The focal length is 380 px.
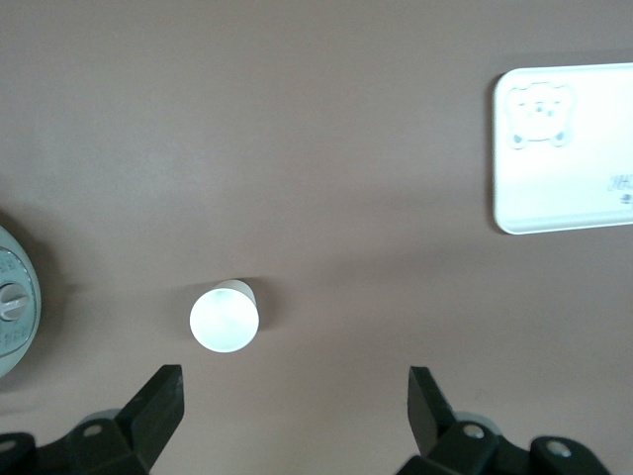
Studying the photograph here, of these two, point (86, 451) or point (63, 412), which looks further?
point (63, 412)

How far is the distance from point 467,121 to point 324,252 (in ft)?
0.86

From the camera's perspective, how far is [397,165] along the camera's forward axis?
51.7cm

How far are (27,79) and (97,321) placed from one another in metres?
0.31

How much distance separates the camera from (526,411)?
59.5 centimetres

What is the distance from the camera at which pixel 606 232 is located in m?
0.56

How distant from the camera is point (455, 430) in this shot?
10.6 cm

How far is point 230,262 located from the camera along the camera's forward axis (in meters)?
0.51

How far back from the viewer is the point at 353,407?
564 mm

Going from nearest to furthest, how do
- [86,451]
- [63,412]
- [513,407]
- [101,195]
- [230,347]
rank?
[86,451], [230,347], [101,195], [63,412], [513,407]

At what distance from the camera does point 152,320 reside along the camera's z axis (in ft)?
1.69

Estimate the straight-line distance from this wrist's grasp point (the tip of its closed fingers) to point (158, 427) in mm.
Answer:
57

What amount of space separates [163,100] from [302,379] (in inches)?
16.40

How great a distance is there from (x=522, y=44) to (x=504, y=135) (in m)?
0.12

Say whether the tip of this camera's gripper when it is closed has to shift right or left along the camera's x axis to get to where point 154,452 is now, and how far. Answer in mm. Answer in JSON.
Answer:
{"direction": "left", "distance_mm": 44}

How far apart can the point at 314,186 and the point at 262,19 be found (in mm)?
216

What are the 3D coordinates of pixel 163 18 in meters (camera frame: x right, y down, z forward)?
(-0.189, -0.271, 0.460)

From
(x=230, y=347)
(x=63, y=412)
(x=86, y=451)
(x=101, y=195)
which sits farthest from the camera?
(x=63, y=412)

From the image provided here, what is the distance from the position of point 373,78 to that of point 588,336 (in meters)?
0.51

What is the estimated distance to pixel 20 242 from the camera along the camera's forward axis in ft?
1.58

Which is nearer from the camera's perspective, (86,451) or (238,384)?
(86,451)

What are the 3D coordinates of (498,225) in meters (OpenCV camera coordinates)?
(0.252, -0.023, 0.537)

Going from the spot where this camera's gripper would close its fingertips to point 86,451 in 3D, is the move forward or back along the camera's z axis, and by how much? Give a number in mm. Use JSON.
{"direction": "back", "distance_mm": 69}

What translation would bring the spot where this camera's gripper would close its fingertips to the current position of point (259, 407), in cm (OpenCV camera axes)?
(-7.6, 17.5, 38.5)

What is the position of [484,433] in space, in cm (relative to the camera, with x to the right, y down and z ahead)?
(4.4, 5.2, 10.3)

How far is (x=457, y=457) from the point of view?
9.3 cm
